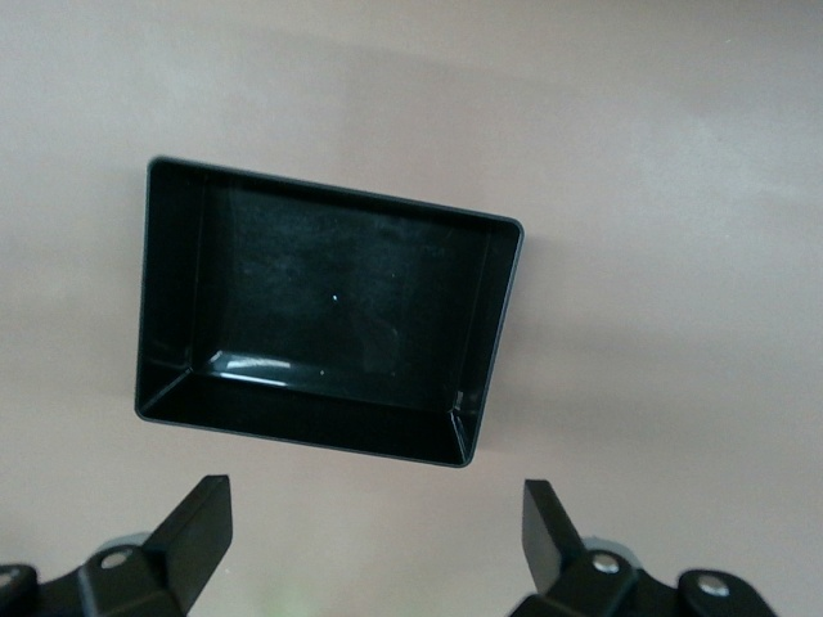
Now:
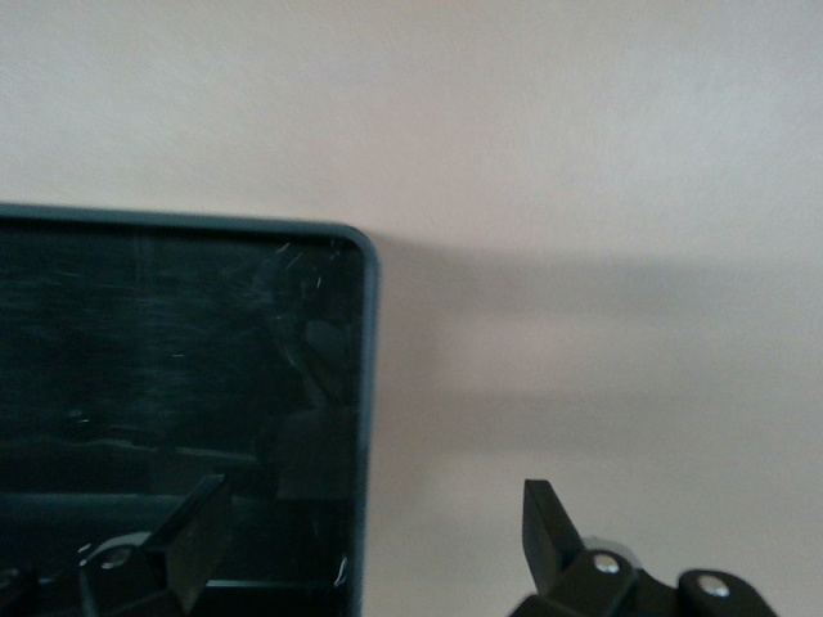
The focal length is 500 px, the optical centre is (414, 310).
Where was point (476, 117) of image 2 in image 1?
[554, 175]
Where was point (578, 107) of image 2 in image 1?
[603, 175]
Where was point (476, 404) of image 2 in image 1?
[535, 318]
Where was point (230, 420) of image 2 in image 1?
[411, 311]
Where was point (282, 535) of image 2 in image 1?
[424, 378]
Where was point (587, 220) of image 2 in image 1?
[602, 230]
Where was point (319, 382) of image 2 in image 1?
[459, 296]
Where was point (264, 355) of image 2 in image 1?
[434, 279]
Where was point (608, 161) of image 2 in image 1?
[615, 202]
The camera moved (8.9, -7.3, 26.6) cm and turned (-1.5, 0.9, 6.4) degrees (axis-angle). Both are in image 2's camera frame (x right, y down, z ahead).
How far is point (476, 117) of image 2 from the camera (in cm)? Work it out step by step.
Match in image 1: (554, 175)
Lens distortion: small
With the camera's turn undone = (554, 175) rotated by (1.5, -0.9, -6.4) degrees = (530, 147)
Parallax in x = 530 − 476 = 54 px
Pixels from centre = 530 − 414 = 116 px
Depth = (focal length × move right − pixels from centre × move ahead) ÷ parallax = (500 × 8.9 − 116 × 26.6) ÷ 54 = (4450 − 3085.6) ÷ 54 = 1364.4 ÷ 54 = 25.3 cm
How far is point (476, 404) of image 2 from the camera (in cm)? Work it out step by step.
Match in image 1: (535, 318)
Lens distortion: small
With the camera's turn undone = (535, 318) rotated by (1.5, -0.9, -6.4) degrees = (526, 292)
Parallax in y = 292 − 404 = -112 px
Pixels from centre = 292 − 310 = -18 px
Depth = (focal length × move down − pixels from centre × move ahead) ÷ parallax = (500 × (-7.3) − (-18) × 26.6) ÷ (-112) = (-3650 − (-478.8)) ÷ (-112) = -3171.2 ÷ (-112) = 28.3 cm
